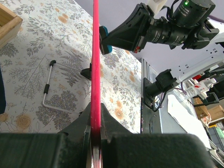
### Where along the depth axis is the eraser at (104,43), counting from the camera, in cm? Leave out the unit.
38.2

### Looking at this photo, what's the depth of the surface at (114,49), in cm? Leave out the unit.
78.5

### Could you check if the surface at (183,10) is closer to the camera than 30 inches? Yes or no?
Yes

